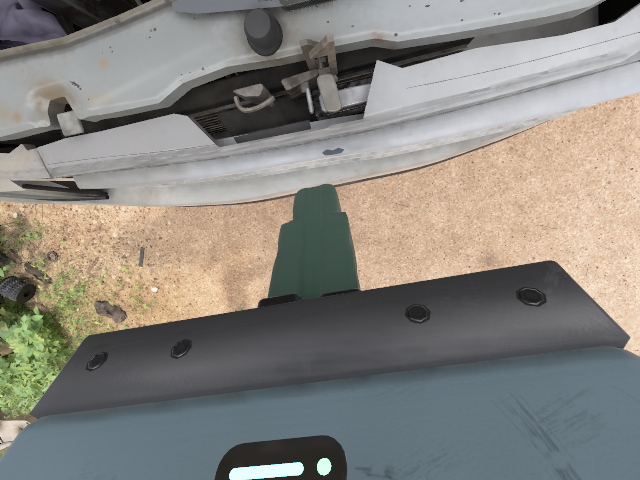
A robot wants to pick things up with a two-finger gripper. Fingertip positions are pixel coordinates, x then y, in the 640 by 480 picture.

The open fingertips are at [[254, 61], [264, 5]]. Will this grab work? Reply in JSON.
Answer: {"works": true}

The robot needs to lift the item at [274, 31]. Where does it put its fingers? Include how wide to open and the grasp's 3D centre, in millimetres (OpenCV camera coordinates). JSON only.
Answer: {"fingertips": [[241, 54], [288, 14]], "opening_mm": 47, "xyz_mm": [-44, -163, 238]}

